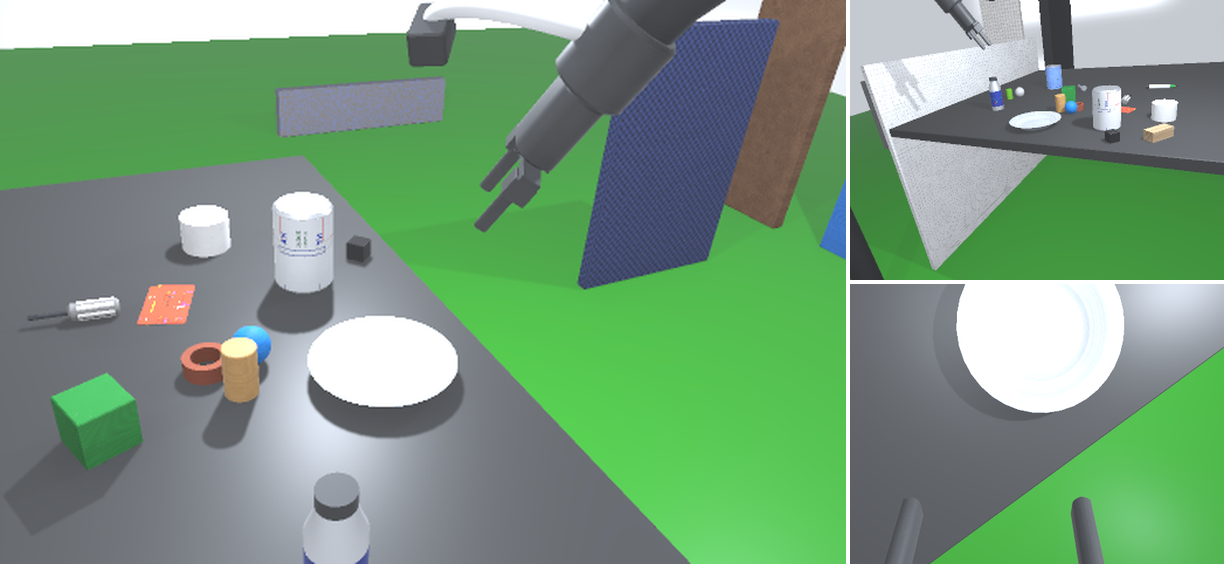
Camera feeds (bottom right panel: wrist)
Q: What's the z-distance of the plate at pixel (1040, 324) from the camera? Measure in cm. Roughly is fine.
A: 36
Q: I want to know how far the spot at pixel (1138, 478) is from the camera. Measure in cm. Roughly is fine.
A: 120
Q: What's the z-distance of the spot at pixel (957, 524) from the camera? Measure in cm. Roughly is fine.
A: 37
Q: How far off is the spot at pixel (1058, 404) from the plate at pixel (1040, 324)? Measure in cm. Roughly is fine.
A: 8
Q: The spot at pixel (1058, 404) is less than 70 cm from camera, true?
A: Yes
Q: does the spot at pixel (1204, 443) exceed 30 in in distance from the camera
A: Yes
